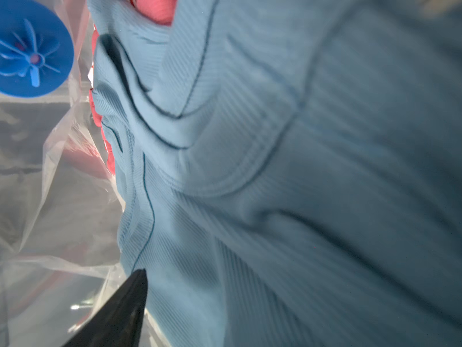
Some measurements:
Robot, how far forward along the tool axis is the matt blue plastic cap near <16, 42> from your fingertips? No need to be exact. 5cm
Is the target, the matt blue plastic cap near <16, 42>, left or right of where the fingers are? left
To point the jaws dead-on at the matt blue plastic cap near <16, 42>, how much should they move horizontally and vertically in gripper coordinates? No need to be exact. left by 10cm; up by 10cm
